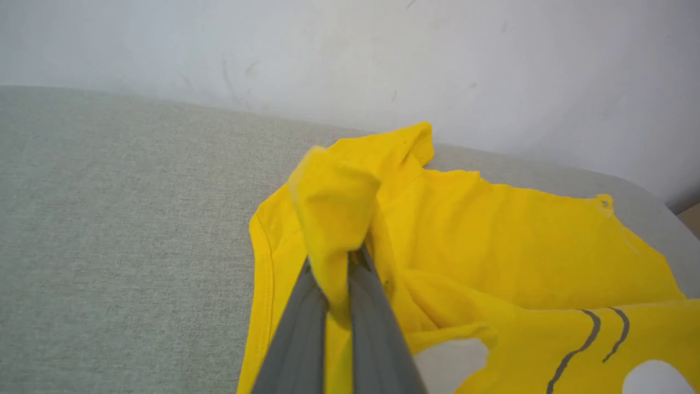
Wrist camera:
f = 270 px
**Distance from camera: which is greater, point (620, 225) or point (388, 343)?**
point (620, 225)

**Estimate the true distance between point (628, 109) and point (376, 52).**
0.544 metres

**What's the distance from my viewpoint to point (213, 335)?**
0.149 metres

**what depth is point (372, 287) at**
0.071 metres

**How far is point (376, 52) from where the picture was taken?**
0.403 metres

**Tell which is farther away: point (233, 143) or point (628, 109).**
point (628, 109)

**Distance, point (388, 343) to point (620, 225)?**
0.420 metres

